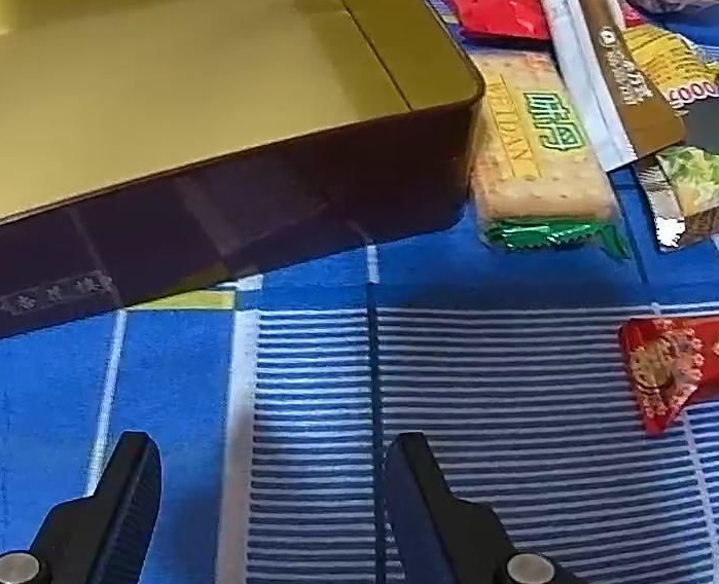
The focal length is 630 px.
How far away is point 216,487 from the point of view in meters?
0.158

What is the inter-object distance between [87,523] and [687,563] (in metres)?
0.154

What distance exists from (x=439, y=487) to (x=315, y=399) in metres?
0.082

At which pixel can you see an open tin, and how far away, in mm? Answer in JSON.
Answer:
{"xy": [80, 76], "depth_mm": 253}

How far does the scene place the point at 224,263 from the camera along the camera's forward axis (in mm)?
186

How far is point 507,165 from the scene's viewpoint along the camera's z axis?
0.202m

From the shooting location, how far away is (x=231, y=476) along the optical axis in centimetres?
16.0

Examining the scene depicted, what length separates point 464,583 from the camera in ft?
0.250

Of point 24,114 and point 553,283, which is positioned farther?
point 24,114

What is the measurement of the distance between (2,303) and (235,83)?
134mm

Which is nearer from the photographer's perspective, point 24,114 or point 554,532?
point 554,532

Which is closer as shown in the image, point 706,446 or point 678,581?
point 678,581

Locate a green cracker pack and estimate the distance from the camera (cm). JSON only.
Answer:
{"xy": [543, 153], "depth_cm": 20.6}

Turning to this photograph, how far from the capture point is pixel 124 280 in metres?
0.176

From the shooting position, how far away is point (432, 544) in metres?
0.087

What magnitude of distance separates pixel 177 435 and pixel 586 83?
0.194 metres

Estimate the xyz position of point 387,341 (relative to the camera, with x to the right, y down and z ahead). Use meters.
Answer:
(0.008, 0.015, 0.185)

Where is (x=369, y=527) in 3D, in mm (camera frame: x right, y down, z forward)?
(4, 60, 154)

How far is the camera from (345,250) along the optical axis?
201mm
